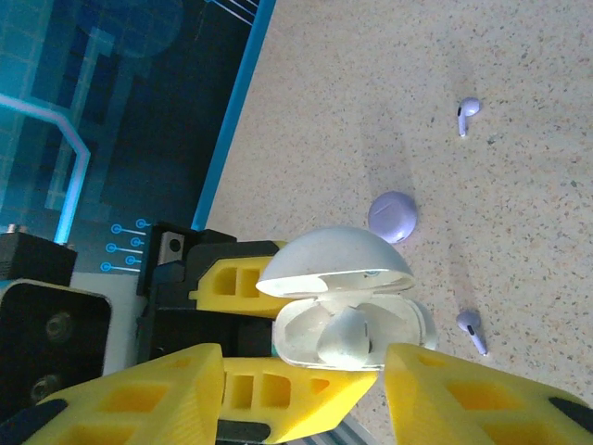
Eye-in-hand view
For alignment with the white earbud near (x=468, y=108), what lateral step should the arm take, in centimetres? Number only. Positive means right.
14.5

how much further forward from the gripper tips to the white earbud near (x=468, y=108)
[centimetres] Number only.
25.6

What's the image-vertical offset of the white earbud near (x=468, y=108) from the gripper's line in the wrist camera, in centimetres? Number only. Count up as positive.
2.5

